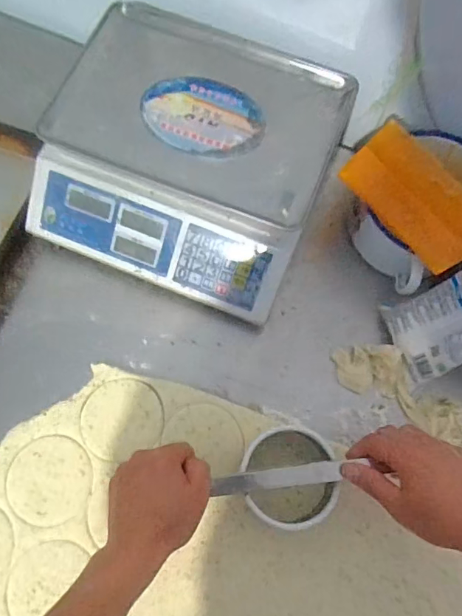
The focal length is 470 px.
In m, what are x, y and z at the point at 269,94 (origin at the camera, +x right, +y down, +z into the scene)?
(0.048, -0.266, 0.597)

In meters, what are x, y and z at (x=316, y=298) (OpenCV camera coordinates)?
(0.115, -0.012, 0.633)

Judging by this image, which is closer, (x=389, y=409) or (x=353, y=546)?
(x=353, y=546)

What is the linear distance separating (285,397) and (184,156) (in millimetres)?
322

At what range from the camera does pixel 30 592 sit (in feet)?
1.650

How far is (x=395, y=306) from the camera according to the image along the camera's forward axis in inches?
23.92

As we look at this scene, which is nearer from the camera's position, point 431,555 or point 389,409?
point 431,555

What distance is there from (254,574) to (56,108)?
0.599 meters

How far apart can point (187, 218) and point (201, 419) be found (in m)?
0.243

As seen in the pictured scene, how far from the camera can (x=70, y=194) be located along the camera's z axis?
58.3cm

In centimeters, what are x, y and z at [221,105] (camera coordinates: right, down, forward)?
(-1.1, -25.0, 58.9)

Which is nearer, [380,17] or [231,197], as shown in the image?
[231,197]

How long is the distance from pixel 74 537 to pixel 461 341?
1.604ft

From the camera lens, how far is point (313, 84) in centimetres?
59.1

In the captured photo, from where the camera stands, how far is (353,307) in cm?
63.1

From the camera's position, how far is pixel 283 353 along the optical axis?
0.619 m

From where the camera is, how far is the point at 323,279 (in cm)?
63.6

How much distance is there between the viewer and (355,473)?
0.474 m

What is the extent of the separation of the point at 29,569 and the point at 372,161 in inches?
24.10

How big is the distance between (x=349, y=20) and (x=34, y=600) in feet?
2.602

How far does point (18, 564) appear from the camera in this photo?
512 mm
